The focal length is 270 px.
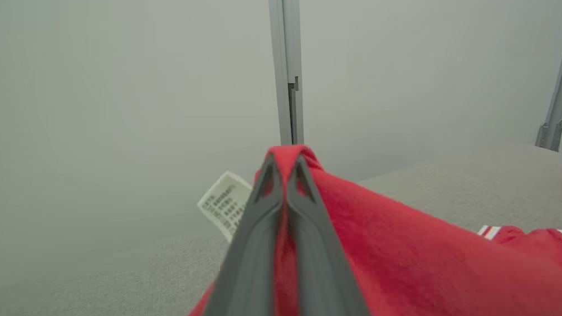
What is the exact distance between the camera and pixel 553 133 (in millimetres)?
949

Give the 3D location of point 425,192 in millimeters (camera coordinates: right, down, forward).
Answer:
(204, 49, 380)

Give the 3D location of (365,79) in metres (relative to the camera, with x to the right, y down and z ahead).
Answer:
(0.216, -0.200, 0.678)

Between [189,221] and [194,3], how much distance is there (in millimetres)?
470

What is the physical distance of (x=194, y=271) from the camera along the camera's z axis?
11.92 inches

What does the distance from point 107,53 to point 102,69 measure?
0.031 meters

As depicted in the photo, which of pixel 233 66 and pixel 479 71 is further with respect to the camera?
pixel 479 71

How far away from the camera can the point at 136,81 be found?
1.697 feet

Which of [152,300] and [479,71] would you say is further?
[479,71]

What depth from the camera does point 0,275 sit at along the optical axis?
22.45 inches

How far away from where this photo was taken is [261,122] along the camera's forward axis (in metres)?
0.632

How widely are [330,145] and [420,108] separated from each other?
29.1cm

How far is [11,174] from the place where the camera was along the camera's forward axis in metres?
0.508

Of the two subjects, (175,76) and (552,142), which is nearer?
(175,76)

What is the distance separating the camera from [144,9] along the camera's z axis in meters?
0.477

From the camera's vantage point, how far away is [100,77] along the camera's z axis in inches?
19.52

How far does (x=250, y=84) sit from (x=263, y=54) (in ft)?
0.227

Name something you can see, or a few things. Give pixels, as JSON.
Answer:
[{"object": "white care label", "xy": [225, 203]}, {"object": "garment", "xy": [436, 273]}]
